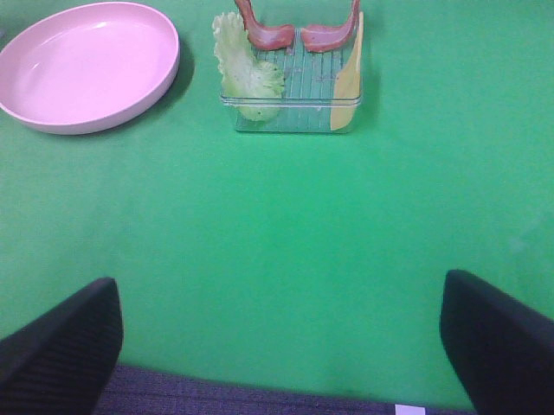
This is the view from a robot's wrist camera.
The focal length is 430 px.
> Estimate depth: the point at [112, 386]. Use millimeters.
312 mm.
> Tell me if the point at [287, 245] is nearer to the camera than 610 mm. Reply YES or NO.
YES.
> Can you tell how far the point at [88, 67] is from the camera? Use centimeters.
49.9 cm.
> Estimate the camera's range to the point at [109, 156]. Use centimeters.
43.0 cm.
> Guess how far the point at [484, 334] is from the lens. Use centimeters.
10.0 cm.
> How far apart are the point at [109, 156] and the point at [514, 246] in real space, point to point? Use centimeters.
37.0 cm.
